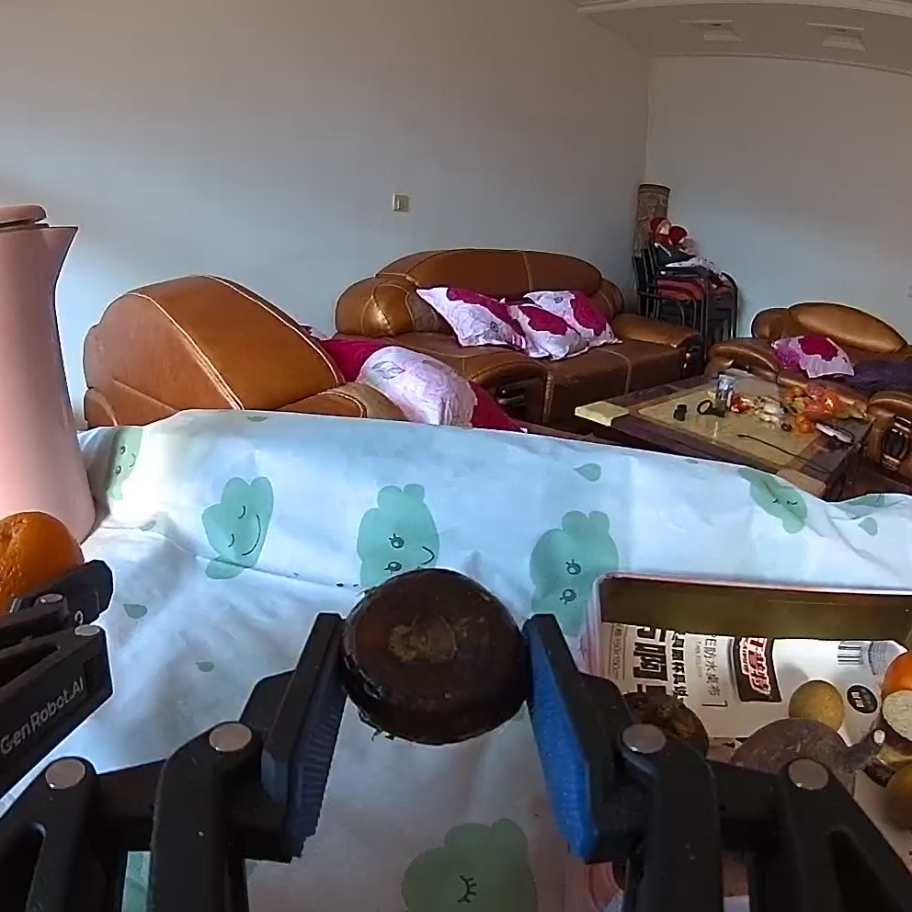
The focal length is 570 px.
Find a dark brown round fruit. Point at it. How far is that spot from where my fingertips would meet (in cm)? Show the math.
Where the fingertips would meet: pixel (436, 639), depth ≈ 12.9 cm
Dark brown round fruit: pixel (437, 666), depth ≈ 10.4 cm
Ahead = object depth - fingertip depth = 10.4 - 12.9 = -2.5 cm
Right of the fingertips ≈ 0.0 cm
Down from the fingertips ≈ -0.2 cm
Straight-line distance = √(ahead² + right² + down²) = √((-2.5)² + 0.0² + (-0.2)²) = 2.5 cm
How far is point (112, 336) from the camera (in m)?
1.417
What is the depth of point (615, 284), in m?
3.976
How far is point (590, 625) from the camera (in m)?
0.205
